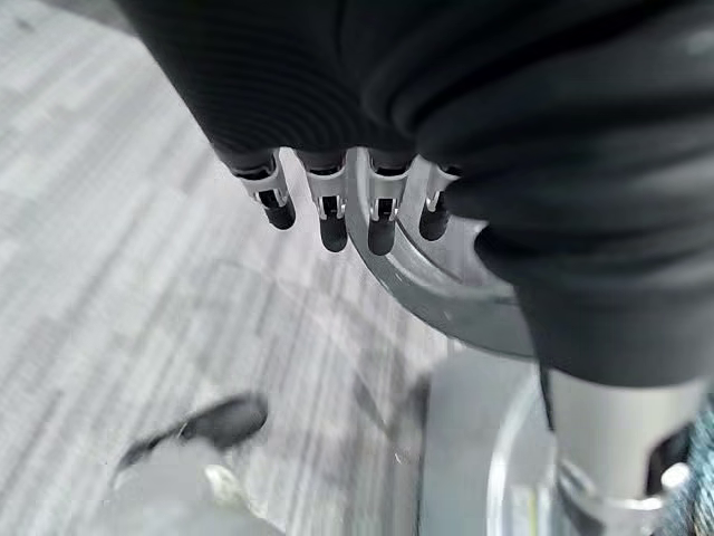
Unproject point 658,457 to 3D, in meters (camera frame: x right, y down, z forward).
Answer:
(0.069, 0.040, 0.081)

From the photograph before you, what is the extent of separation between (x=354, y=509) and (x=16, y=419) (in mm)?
472

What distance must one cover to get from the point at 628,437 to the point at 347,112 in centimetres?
9.7

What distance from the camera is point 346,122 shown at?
7.8cm

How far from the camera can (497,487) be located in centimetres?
42.7

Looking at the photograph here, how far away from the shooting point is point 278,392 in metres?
0.567

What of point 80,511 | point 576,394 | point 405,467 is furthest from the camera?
point 405,467

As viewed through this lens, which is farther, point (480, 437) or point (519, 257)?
point (480, 437)

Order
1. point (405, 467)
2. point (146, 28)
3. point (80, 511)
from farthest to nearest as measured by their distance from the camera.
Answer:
point (405, 467)
point (80, 511)
point (146, 28)

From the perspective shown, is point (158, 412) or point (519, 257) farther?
point (158, 412)

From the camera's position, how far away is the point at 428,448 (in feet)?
2.039

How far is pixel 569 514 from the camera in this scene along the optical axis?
0.351ft

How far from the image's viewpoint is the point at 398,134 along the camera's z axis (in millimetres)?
80

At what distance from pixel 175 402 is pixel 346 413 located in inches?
10.33

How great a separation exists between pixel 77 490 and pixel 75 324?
0.226 meters

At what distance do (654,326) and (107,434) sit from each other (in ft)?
2.008

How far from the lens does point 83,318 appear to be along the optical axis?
20.57 inches

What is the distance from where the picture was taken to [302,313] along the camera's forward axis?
640 millimetres

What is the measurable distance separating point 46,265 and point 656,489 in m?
0.719

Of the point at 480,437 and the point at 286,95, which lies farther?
the point at 480,437

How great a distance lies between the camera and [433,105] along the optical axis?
59 mm

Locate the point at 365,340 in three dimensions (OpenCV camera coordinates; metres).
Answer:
(0.000, 0.100, 0.661)

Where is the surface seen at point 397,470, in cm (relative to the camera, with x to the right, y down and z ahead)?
(5.3, 29.9, 57.0)
